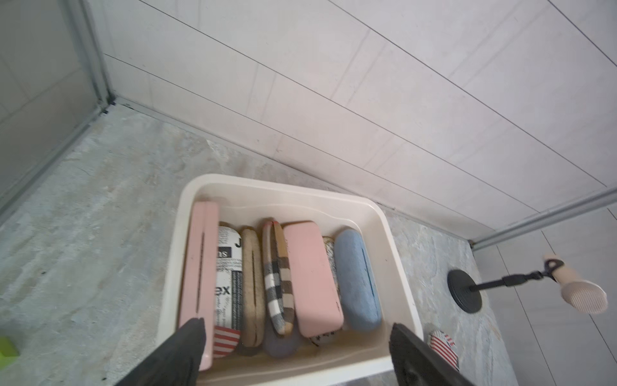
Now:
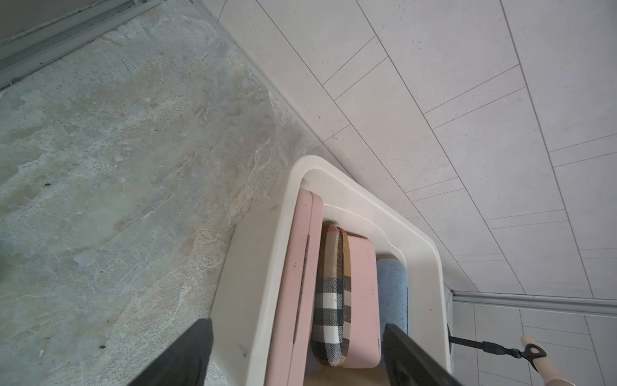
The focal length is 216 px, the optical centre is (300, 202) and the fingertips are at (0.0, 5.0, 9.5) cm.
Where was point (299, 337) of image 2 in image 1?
[202, 307]
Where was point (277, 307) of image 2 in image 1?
[181, 291]
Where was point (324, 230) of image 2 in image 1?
[260, 228]
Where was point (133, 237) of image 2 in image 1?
[113, 290]
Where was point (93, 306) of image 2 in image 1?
[91, 349]
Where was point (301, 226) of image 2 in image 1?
[195, 228]
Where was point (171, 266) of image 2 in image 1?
[148, 303]
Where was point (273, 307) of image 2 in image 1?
[176, 292]
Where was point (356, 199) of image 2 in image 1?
[283, 194]
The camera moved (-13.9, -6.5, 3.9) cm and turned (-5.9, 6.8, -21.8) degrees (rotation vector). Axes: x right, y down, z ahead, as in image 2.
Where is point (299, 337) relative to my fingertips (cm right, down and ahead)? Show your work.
In image 1: (202, 307)
Lens distortion: small
Without the rotation = (202, 307) rotated by (5.9, -6.8, 21.8) degrees = (144, 238)
Shift in x = 144 - 299 = -155 px
Pixels from centre = 144 - 300 = -156 px
Depth = (focal length × move right - pixels from centre × move ahead) / shift = (216 × (-13.9) - (-156) × 3.9) / (-155) = (-3002.4 - (-608.4)) / (-155) = -2394 / (-155) = 15.4 cm
Right of the camera ≈ -0.1 cm
Down from the camera ≈ 9.0 cm
From the fingertips = (right, down, depth) - fingertips = (-0.1, 9.0, 15.4) - (0.0, 5.0, 9.5) = (-0.1, 4.0, 5.9) cm
Between the fingers? no
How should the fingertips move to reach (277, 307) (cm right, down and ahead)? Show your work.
In image 1: (181, 291)
Lens distortion: small
Without the rotation = (181, 291) rotated by (5.9, -6.8, 21.8) degrees = (127, 215)
Shift in x = 127 - 277 = -150 px
Pixels from centre = 127 - 300 = -173 px
Depth = (focal length × move right - pixels from centre × move ahead) / shift = (216 × (-13.9) - (-173) × 3.9) / (-150) = (-3002.4 - (-674.7)) / (-150) = -2327.7 / (-150) = 15.5 cm
Right of the camera ≈ -1.6 cm
Down from the camera ≈ 7.0 cm
From the fingertips = (right, down, depth) - fingertips = (-1.6, 7.0, 15.5) - (0.0, 5.0, 9.5) = (-1.6, 2.0, 6.0) cm
Between the fingers? no
